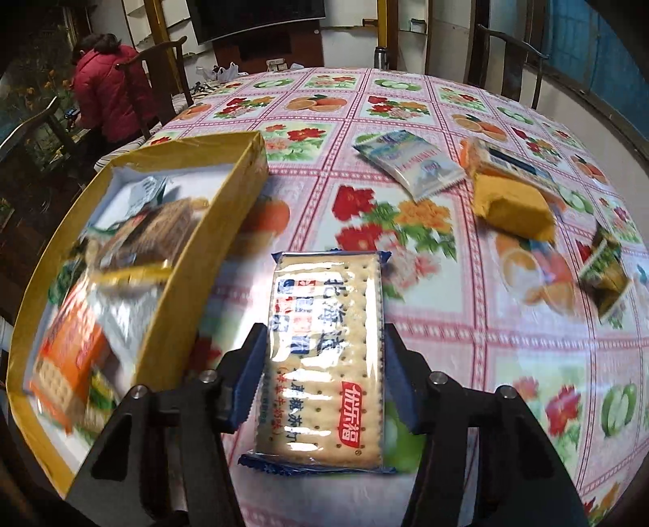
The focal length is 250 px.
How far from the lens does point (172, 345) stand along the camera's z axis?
0.341 ft

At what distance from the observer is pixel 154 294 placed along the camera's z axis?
11.8 centimetres

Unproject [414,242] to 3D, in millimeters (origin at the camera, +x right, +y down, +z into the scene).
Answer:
(60, -16, 155)

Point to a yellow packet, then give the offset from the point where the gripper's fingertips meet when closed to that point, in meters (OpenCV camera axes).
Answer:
(515, 207), offset (0.136, -0.079, 0.006)

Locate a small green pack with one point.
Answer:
(604,276)

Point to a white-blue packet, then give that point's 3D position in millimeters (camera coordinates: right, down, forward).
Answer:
(413,162), at (74, -85, 180)

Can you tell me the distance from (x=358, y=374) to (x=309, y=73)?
0.540m

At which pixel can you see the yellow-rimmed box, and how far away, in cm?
(210, 251), 13.3 cm

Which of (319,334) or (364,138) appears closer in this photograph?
(319,334)

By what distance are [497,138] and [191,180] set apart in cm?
37.5

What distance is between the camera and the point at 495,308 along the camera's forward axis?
12.4 cm

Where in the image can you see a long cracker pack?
(324, 357)

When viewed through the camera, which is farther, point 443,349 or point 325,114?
point 325,114

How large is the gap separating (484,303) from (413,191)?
94 mm

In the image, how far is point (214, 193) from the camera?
0.197 meters

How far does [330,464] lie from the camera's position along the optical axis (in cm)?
7.4

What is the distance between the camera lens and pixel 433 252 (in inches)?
5.88

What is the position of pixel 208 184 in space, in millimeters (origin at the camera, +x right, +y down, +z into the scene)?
(-106, -77, 205)

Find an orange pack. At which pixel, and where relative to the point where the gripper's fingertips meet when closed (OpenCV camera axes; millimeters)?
(511, 162), offset (181, -138, 45)

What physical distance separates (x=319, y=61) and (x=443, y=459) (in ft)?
8.099

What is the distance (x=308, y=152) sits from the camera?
0.729 feet

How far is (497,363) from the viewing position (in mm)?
107

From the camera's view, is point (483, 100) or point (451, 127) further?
point (483, 100)
